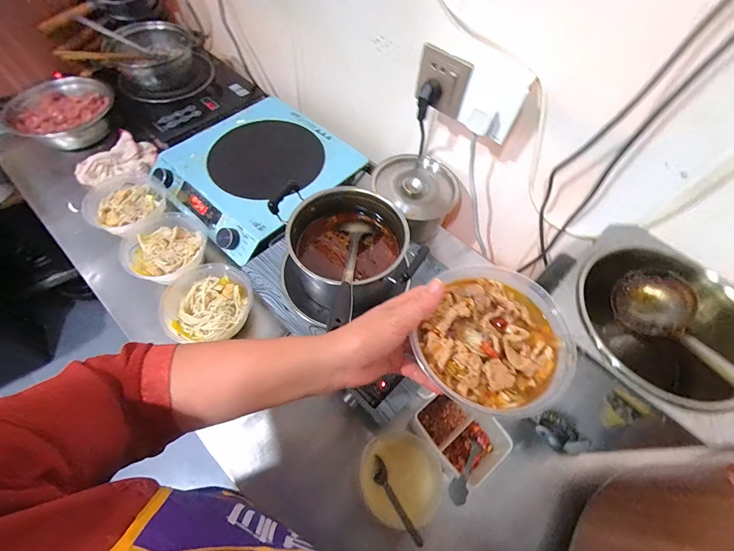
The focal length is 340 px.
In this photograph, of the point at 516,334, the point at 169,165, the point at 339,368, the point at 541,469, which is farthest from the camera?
the point at 169,165

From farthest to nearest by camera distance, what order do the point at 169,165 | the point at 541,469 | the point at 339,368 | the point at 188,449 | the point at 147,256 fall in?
the point at 169,165
the point at 147,256
the point at 541,469
the point at 188,449
the point at 339,368

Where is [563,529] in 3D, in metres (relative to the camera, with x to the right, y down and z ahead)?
(0.286, 0.371, 0.492)

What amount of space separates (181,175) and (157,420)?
561 millimetres

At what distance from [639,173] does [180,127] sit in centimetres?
88.5

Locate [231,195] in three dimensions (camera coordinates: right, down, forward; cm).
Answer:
(-26.8, -15.8, 67.0)

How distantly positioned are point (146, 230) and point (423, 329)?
584mm

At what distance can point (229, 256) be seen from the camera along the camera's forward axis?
638 millimetres

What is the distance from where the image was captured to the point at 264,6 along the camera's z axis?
0.75 m

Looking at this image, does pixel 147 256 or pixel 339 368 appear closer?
pixel 339 368

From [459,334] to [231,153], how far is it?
25.51 inches

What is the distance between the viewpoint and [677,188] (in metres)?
0.48

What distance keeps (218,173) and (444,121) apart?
18.69 inches

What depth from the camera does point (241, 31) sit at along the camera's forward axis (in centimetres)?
81.3

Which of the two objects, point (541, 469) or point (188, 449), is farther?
point (541, 469)

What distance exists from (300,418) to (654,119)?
25.48 inches

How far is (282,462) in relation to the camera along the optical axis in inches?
20.60

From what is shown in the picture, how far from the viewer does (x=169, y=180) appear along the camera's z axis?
0.69m

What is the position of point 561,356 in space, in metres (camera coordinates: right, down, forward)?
(0.178, 0.075, 0.310)

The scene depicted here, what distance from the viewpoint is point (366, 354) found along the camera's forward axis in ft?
0.95

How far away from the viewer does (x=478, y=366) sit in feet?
1.00

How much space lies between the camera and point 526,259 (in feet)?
2.34
